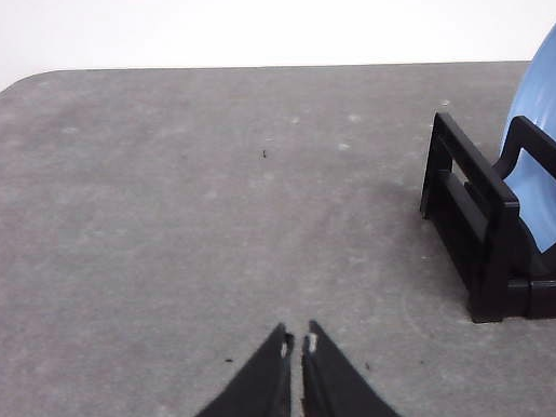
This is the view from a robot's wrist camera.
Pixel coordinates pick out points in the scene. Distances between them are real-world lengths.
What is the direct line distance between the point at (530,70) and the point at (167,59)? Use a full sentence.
The segment joining the point at (530,70) and the point at (167,59) has a length of 49.7 centimeters.

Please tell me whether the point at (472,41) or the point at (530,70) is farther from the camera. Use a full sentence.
When the point at (472,41) and the point at (530,70) are compared by camera distance, the farther is the point at (472,41).

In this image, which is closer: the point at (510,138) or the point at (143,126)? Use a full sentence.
When the point at (510,138) and the point at (143,126) are compared by distance to the camera, the closer is the point at (510,138).

